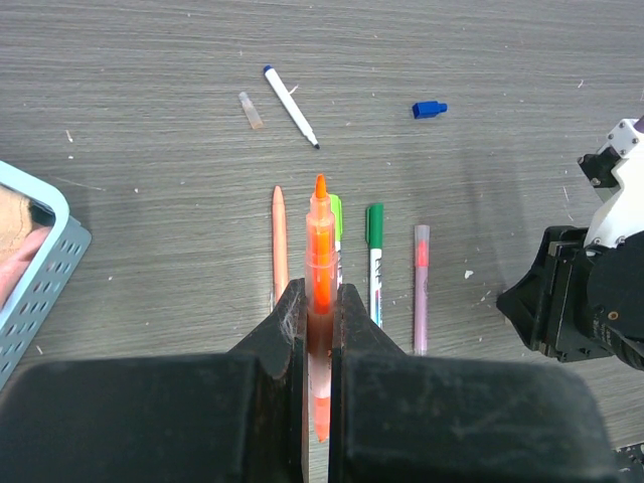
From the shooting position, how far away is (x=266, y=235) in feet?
1.112

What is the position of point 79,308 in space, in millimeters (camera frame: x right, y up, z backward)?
(-185, -50, -297)

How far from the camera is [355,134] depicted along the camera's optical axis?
37.2 cm

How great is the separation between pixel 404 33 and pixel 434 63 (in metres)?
0.044

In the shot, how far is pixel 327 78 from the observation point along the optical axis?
1.224 feet

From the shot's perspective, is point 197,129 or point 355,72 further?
point 355,72

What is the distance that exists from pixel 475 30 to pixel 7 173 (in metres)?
0.443

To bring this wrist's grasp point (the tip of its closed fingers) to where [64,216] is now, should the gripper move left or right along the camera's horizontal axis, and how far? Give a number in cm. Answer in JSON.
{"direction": "left", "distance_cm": 14.9}

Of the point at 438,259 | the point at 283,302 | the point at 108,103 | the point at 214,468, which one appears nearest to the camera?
the point at 214,468

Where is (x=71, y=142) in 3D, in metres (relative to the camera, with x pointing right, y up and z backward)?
(-0.200, 0.081, -0.312)

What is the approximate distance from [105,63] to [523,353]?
1.517 ft

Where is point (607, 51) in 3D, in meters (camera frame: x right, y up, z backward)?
(0.340, 0.229, -0.466)

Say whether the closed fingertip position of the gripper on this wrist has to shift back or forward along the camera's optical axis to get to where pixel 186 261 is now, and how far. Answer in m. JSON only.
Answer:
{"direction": "forward", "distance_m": 0.171}

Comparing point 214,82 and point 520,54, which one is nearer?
point 214,82

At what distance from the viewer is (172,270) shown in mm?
317

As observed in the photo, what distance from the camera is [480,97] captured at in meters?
0.413

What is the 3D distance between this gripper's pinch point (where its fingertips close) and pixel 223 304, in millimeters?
193

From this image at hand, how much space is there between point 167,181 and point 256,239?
87 millimetres

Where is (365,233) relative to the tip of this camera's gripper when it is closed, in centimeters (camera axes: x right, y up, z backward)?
(4.1, 2.5, -21.1)

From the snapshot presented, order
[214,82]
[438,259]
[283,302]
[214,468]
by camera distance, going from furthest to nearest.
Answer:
[438,259]
[214,82]
[283,302]
[214,468]

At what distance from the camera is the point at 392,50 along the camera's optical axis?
1.295 ft

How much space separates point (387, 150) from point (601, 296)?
0.707 ft

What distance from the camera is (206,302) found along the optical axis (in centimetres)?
32.0

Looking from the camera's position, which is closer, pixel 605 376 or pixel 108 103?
pixel 108 103

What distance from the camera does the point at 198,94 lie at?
341 millimetres

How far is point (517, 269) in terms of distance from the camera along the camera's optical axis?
39.5cm
